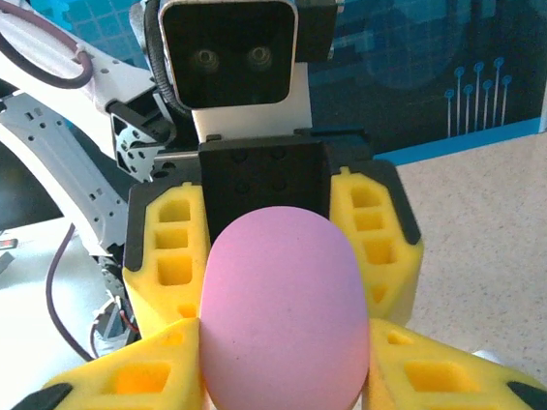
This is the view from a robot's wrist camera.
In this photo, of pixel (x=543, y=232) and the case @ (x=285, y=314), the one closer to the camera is the case @ (x=285, y=314).
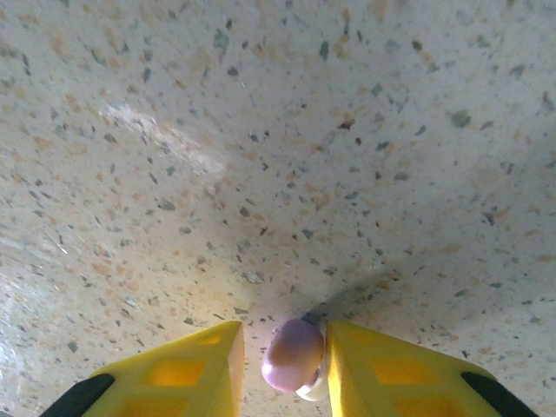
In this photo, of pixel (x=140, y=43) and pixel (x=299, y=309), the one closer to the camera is pixel (x=140, y=43).
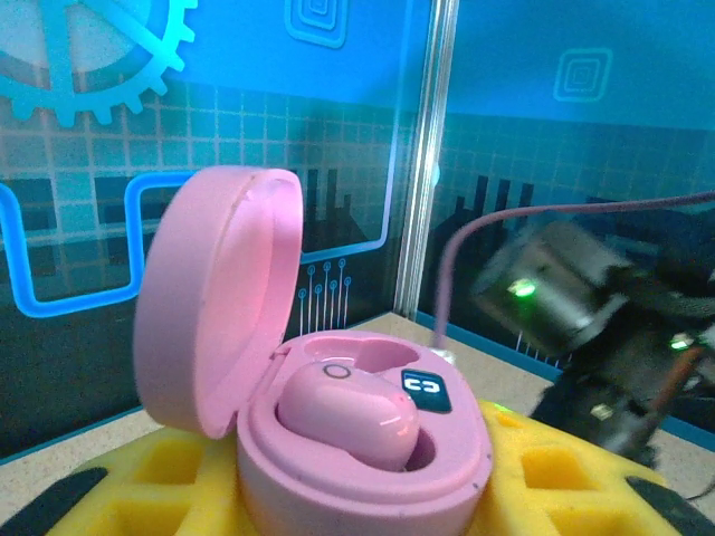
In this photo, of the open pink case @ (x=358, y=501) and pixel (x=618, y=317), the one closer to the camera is the open pink case @ (x=358, y=501).
